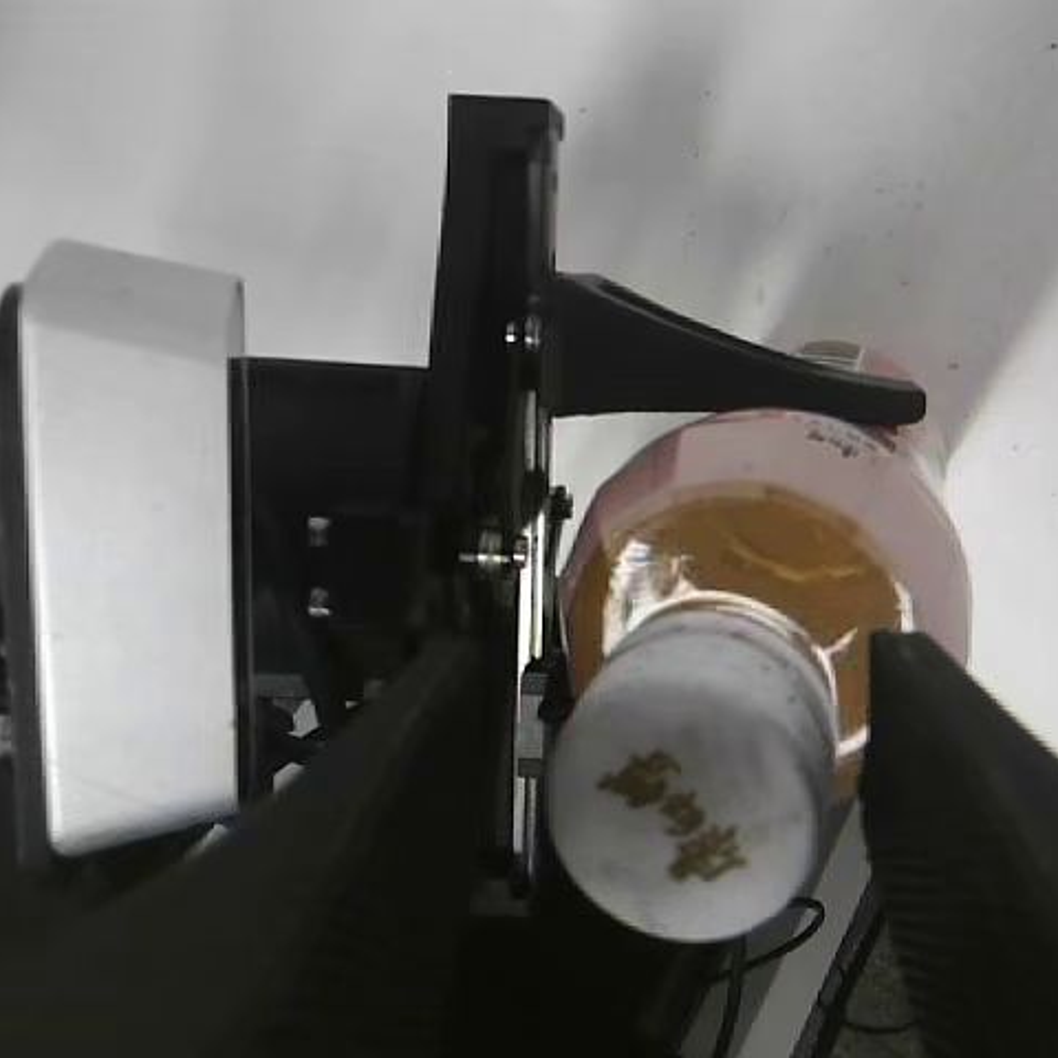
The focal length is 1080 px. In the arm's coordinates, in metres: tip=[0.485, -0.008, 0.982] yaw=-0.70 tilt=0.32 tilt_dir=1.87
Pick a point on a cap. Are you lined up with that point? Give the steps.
Cap: at (693, 796)
Going straight down, the gripper lands at: (675, 715)
Offset right in the picture ≈ 0.006 m
Offset up in the picture ≈ -0.002 m
Picture right, in the arm's axes = (cos(yaw), sin(yaw)) = (cos(-0.70), sin(-0.70)) = (0.765, -0.644)
Picture up, in the arm's axes = (-sin(yaw), cos(yaw)) = (0.644, 0.765)
Move = offset right × picture right + offset up × picture up = 0.006 × (0.765, -0.644) + (-0.002) × (0.644, 0.765) = (0.003, -0.005) m
Goal = tip + move = (0.485, -0.008) + (0.003, -0.005) = (0.488, -0.013) m
Distance to move = √(0.003² + (-0.005)²) = 0.006 m
Lined up (within 0.02 m)? 0.006 < 0.02, so yes
